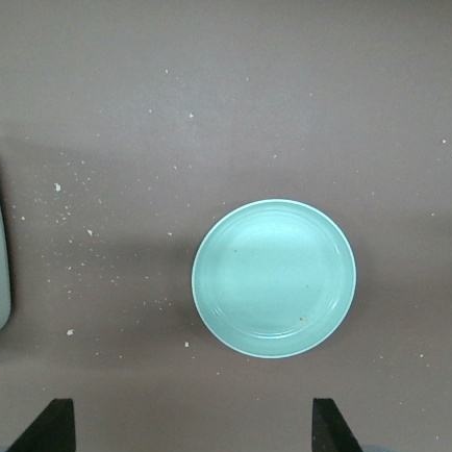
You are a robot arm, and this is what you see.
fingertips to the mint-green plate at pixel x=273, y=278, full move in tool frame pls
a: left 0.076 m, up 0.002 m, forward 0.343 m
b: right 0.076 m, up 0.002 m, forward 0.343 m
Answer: b
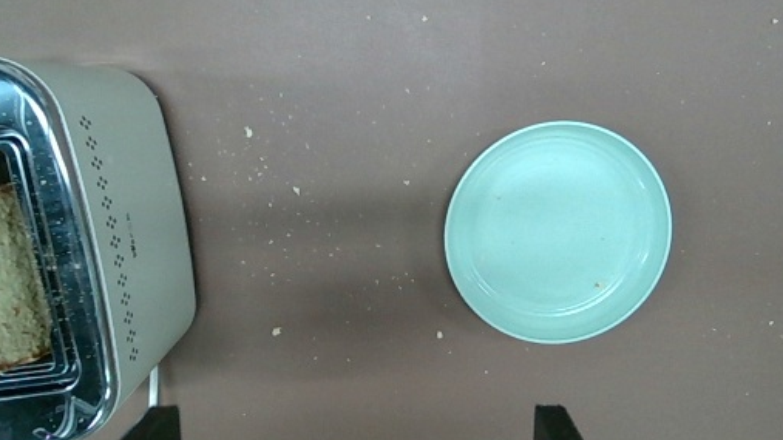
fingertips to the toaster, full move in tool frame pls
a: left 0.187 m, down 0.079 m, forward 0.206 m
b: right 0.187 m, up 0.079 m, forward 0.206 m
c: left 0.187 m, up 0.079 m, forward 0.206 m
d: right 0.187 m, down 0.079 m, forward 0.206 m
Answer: c
